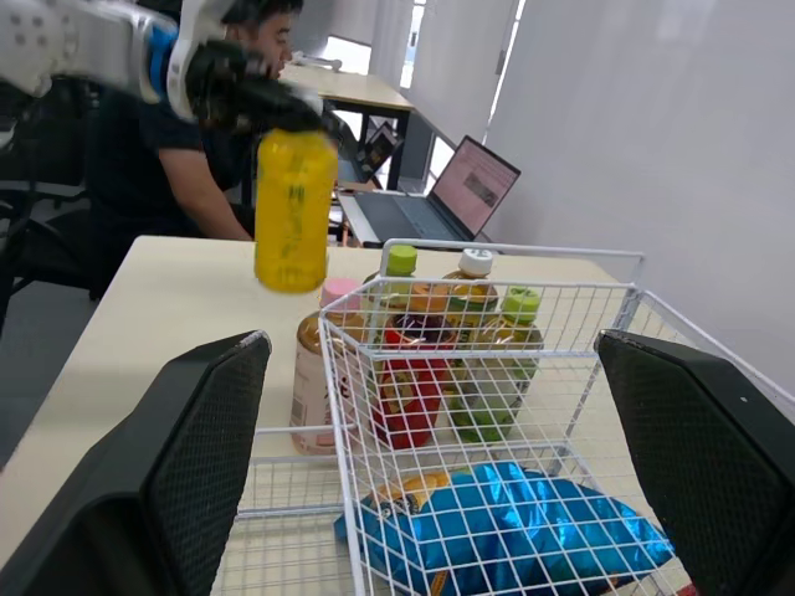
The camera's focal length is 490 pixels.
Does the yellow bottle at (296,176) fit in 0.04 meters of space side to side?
No.
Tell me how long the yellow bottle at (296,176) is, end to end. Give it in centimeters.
12.8 centimeters.
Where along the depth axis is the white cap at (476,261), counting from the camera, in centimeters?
44.3 centimeters.
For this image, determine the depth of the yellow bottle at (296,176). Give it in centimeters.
34.2 centimeters.
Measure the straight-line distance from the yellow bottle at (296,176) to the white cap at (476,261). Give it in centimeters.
18.2 centimeters.
